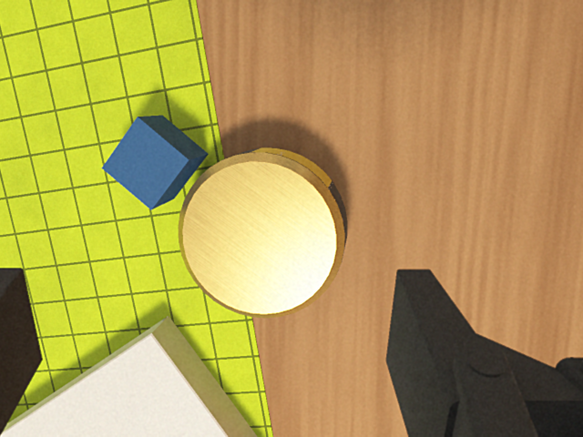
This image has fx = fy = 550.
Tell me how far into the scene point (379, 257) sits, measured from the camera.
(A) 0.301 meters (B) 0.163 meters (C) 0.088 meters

(A) 0.301 meters

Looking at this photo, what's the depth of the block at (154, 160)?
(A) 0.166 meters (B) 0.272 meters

(B) 0.272 meters

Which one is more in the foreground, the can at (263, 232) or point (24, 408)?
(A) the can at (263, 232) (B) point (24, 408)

(A) the can at (263, 232)

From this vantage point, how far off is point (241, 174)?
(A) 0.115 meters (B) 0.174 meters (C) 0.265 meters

(C) 0.265 meters

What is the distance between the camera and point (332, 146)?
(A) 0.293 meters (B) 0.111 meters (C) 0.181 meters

(A) 0.293 meters

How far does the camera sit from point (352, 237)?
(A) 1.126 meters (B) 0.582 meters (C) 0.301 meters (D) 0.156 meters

(C) 0.301 meters

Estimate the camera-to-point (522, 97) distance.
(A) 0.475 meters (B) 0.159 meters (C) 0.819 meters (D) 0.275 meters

(D) 0.275 meters

